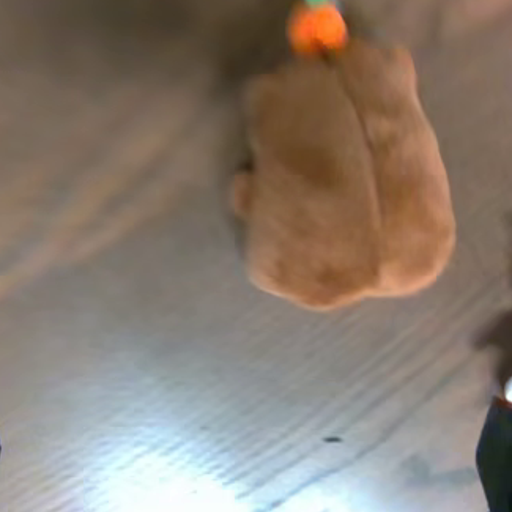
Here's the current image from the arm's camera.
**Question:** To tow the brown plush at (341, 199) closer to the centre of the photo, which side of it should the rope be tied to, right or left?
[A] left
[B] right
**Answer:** [A]

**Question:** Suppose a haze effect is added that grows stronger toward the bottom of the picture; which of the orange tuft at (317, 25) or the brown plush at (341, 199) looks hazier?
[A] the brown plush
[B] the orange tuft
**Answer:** [A]

